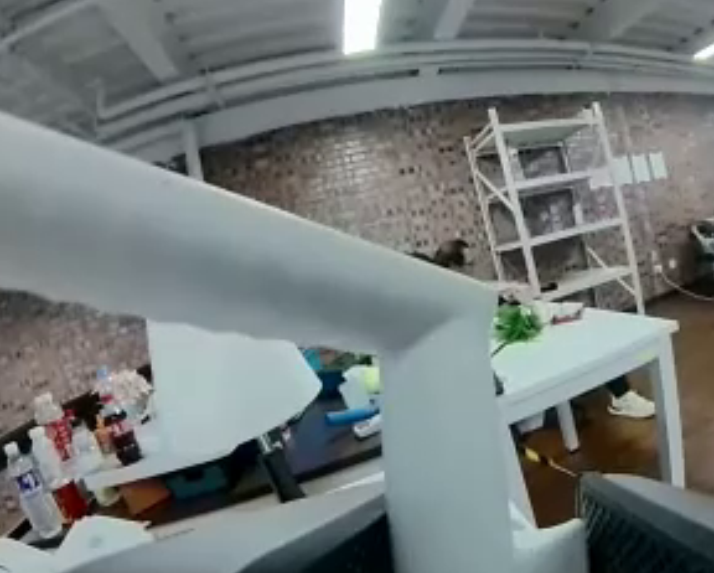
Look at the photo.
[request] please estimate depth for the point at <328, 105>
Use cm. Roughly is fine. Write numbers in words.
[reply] three hundred centimetres
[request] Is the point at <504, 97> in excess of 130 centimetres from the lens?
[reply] yes
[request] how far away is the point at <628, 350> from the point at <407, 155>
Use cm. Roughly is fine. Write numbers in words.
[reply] two hundred sixty-four centimetres
